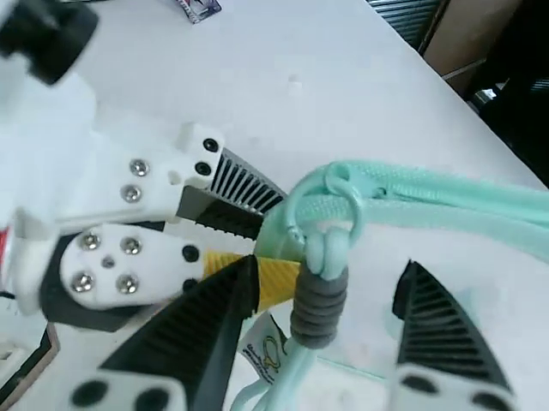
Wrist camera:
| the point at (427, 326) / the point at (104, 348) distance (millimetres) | 239 |
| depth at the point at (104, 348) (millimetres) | 267 |
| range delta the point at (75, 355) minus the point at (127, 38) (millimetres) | -153 |
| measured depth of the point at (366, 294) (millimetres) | 340 |
